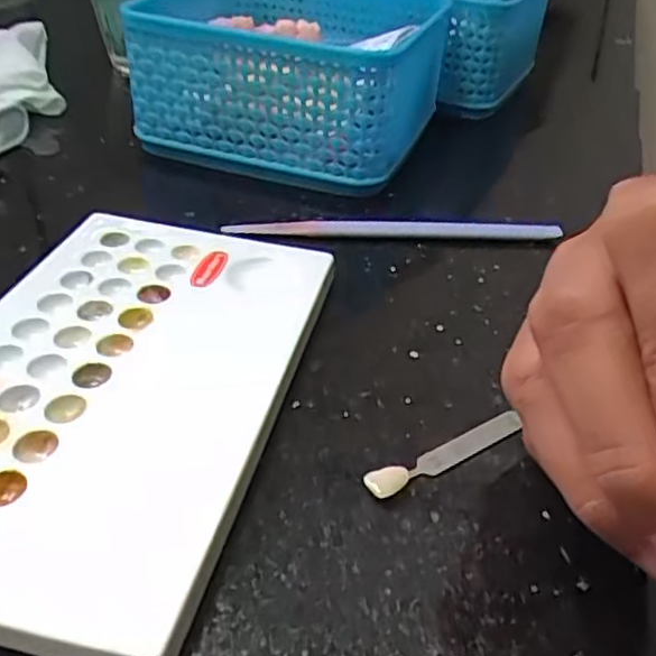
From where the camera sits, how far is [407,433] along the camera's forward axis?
19.7cm

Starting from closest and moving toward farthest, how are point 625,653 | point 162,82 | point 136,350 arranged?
1. point 625,653
2. point 136,350
3. point 162,82

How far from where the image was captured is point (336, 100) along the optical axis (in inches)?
11.33

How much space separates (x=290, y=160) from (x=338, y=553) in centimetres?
19.7

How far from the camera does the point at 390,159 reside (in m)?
0.312

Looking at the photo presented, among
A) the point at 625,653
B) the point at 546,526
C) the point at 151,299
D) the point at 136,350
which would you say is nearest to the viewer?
the point at 625,653

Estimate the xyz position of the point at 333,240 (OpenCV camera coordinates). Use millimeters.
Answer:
(2, -35, 278)

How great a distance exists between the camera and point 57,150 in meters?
0.386

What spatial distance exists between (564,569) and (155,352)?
0.125 meters

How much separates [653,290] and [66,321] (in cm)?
16.7

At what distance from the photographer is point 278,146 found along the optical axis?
30.9 cm

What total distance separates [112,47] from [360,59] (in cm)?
22.9

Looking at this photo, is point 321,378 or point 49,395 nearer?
point 49,395

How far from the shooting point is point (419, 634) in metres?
0.150

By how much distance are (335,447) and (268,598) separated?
0.157 feet

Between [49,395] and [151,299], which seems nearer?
[49,395]

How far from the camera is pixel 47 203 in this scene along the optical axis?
13.94 inches

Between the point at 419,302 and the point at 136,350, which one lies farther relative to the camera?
the point at 419,302

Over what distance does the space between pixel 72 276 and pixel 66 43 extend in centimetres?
33.0

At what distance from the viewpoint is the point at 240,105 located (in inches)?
11.95

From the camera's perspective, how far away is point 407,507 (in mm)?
175

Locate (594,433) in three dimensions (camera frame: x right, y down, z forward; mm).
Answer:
(46, 18, 117)

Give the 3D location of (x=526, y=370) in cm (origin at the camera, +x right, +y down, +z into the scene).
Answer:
(4.0, 0.8, 13.7)
